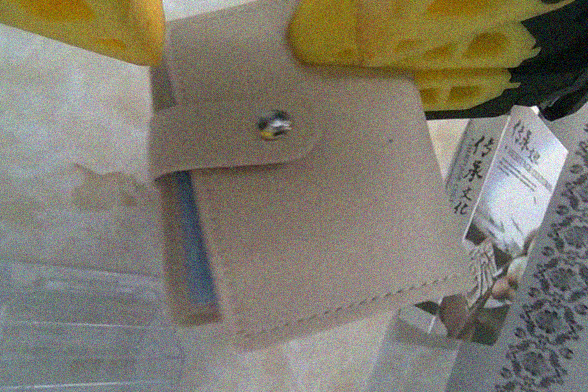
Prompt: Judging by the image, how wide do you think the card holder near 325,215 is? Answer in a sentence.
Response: The physical width of the card holder near 325,215 comes out to 7.9 cm.

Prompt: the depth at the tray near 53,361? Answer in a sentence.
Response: The camera's distance to the tray near 53,361 comes out to 25.7 cm.

